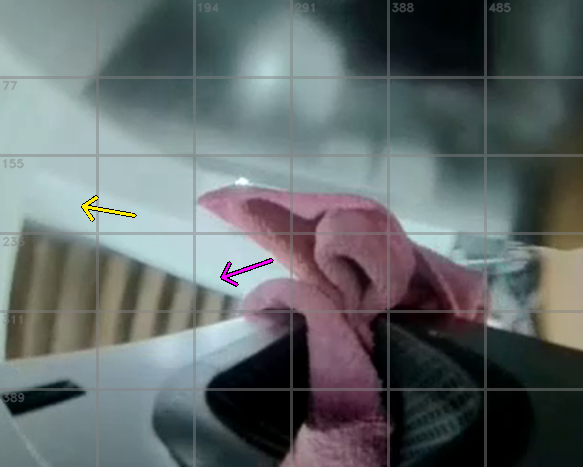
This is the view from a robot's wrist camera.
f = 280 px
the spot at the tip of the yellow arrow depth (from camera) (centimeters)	123
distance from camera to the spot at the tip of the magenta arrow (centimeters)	110
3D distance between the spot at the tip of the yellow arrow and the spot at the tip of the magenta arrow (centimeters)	79
